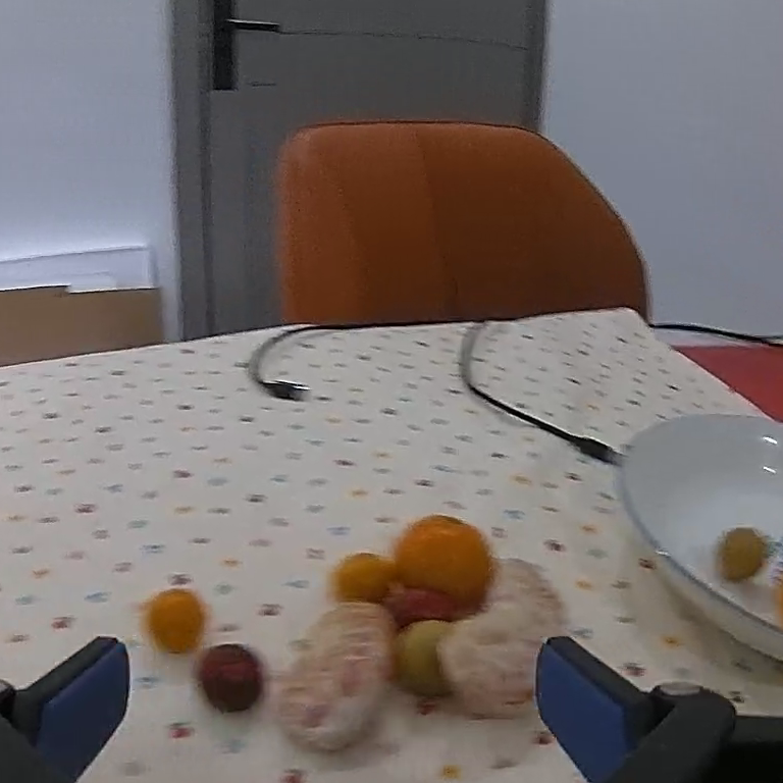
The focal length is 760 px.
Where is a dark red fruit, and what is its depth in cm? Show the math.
Pixel: (228, 673)
Endpoints: (229, 644), (229, 712)
Size in the image = 712 − 644 = 68 px
Real size ≈ 2.5 cm
Depth = focal length × real size ÷ size in the image = 760 × 2.5 ÷ 68 = 27.9 cm
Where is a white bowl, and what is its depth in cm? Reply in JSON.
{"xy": [703, 475], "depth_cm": 37.9}
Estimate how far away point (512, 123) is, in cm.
169.5
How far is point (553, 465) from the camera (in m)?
0.422
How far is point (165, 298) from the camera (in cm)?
173.4
